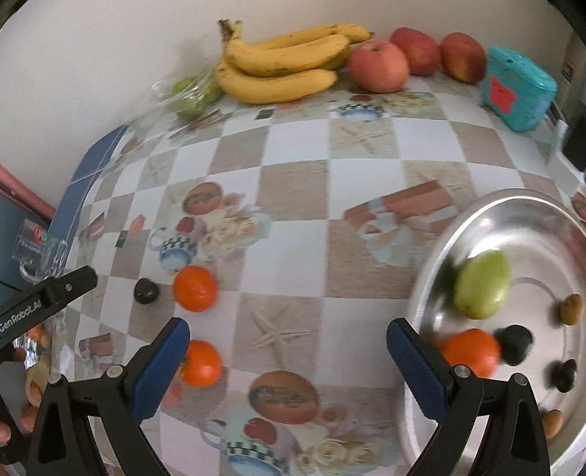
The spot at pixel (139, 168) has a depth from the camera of 0.316m.
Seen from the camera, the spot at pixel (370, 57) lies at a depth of 0.209m.
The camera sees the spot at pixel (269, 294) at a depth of 0.183m.
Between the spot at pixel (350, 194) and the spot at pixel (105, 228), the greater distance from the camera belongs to the spot at pixel (105, 228).
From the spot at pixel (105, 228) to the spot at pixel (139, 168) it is 0.108m.
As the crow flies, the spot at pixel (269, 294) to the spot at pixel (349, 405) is 0.103m.
